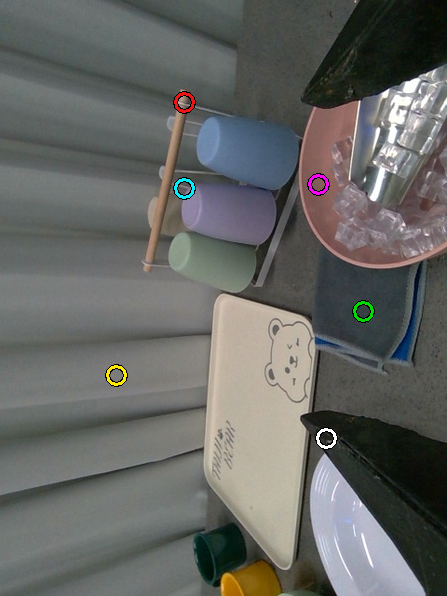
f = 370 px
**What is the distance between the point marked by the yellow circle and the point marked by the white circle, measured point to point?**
approx. 22.5 inches

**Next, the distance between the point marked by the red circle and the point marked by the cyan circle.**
approx. 5.6 inches

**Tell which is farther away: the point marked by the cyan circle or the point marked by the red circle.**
the point marked by the cyan circle

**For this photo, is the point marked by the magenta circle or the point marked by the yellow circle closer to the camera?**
the point marked by the magenta circle

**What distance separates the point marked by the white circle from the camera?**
approx. 3.4 inches

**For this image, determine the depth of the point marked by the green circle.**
approx. 16.3 inches

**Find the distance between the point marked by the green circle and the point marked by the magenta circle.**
approx. 5.8 inches

